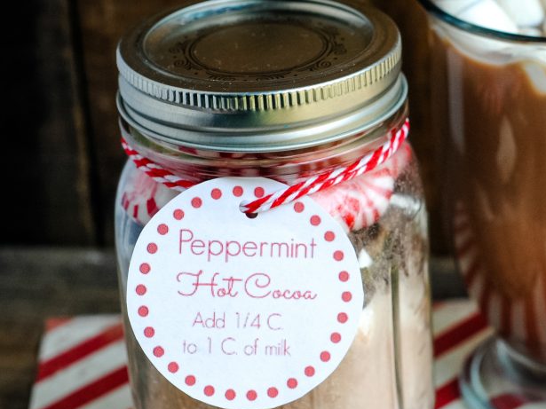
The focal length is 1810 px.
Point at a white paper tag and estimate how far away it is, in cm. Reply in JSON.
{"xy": [242, 294], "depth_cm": 40.6}
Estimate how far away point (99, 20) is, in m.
0.54
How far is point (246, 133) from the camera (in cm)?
39.2
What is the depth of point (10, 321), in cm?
54.4
